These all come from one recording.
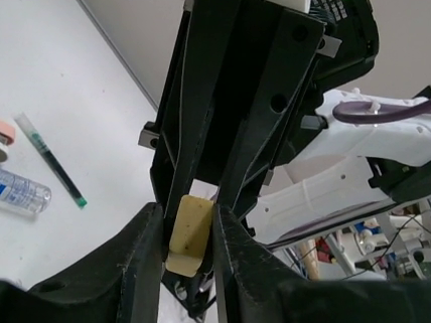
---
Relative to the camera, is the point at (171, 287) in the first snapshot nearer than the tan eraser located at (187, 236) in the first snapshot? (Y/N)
N

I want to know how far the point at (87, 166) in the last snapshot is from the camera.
about 55.7 centimetres

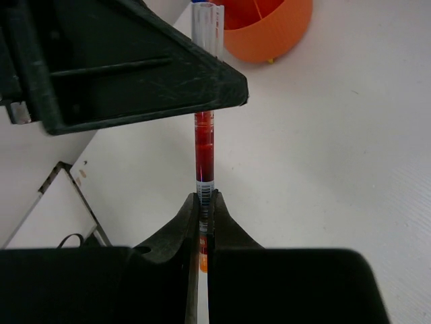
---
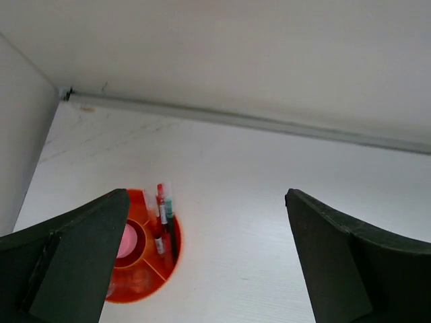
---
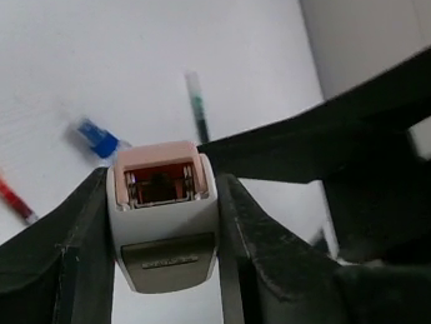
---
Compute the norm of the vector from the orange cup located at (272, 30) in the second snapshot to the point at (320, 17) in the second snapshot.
about 11.1 centimetres

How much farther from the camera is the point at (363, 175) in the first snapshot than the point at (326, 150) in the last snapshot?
30.4 centimetres

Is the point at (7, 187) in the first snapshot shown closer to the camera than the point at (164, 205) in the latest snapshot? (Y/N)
N

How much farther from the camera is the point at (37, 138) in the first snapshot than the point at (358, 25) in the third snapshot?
19.6 centimetres

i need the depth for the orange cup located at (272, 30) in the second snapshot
about 33.9 centimetres

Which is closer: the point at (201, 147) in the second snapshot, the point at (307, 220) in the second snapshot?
the point at (201, 147) in the second snapshot

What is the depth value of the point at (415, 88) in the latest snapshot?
about 17.4 centimetres

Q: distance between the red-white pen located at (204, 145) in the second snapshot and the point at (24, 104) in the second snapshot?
about 7.9 centimetres

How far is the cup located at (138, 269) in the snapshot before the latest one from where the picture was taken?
about 34.1 centimetres

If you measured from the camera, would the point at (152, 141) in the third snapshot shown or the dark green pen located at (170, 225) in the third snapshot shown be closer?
the dark green pen located at (170, 225) in the third snapshot shown

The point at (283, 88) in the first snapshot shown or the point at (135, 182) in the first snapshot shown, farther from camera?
the point at (135, 182) in the first snapshot shown

